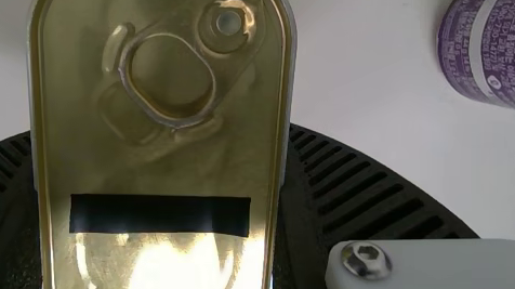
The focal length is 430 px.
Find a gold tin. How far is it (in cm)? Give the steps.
Pixel: (173, 161)
Opposite edges: (34, 158), (285, 158)
Apparent span = 285 - 34 = 251 px
True span ≈ 5.3 cm
Distance from the camera = focal length · true span / apparent span = 430 · 5.3 / 251 = 9.1 cm
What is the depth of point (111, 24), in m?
0.084
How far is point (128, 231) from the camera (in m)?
0.092
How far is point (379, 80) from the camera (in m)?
0.190
